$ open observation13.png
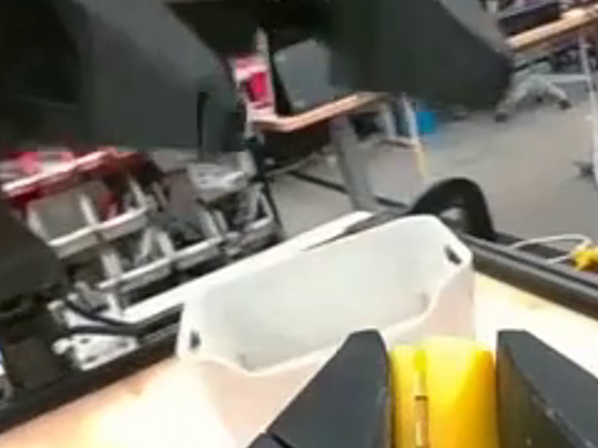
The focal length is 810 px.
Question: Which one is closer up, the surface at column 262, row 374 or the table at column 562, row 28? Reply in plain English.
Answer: The surface at column 262, row 374 is closer to the camera.

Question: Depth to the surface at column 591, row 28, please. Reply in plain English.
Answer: About 114.8 inches from the camera.

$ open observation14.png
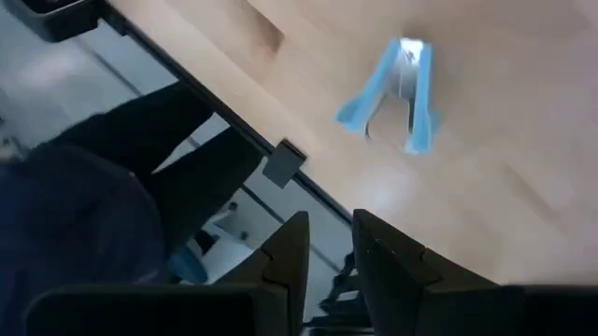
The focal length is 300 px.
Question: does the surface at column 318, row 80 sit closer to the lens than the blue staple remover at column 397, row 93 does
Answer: no

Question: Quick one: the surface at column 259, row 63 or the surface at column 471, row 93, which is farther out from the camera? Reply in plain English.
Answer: Probably the surface at column 259, row 63.

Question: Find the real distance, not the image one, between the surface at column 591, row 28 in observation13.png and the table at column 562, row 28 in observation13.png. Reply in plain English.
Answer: Roughly 15.2 inches.

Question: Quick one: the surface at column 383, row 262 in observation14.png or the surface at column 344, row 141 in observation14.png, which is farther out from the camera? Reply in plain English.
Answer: That's the surface at column 344, row 141 in observation14.png.

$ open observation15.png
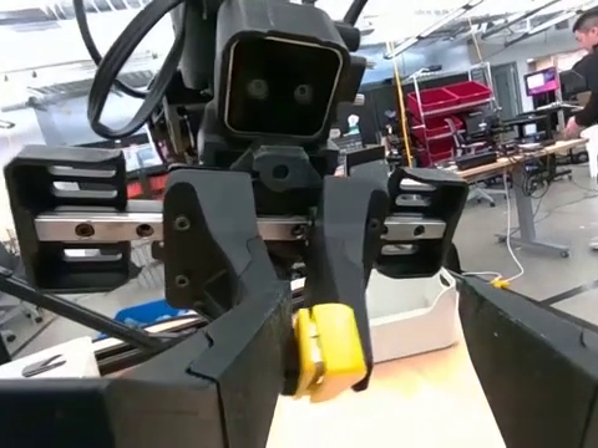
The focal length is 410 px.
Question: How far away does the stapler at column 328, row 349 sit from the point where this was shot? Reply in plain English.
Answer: 4.1 inches or so.

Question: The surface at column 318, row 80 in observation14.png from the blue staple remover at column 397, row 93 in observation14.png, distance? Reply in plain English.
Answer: Around 2.2 inches.

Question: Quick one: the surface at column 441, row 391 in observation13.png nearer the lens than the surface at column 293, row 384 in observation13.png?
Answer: yes

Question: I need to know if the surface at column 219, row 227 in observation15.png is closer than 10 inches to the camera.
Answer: yes

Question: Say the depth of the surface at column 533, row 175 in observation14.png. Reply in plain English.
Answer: Roughly 6.1 inches.

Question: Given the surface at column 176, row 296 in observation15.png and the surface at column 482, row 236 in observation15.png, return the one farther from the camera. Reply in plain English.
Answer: Looks like the surface at column 482, row 236 in observation15.png.

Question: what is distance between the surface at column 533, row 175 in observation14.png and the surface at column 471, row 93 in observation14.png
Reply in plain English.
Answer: That's roughly 2.2 inches.

